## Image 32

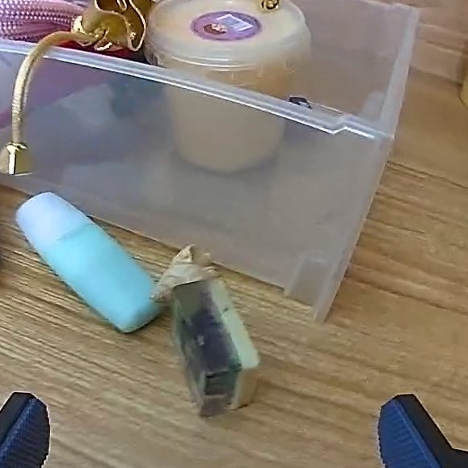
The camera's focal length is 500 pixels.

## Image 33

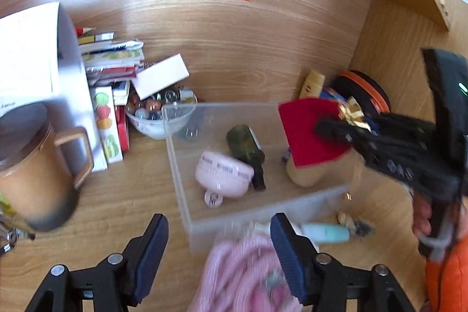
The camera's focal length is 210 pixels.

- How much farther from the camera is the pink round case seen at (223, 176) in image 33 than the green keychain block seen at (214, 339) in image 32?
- 0.063 m
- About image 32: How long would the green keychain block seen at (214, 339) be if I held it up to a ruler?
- 0.041 m
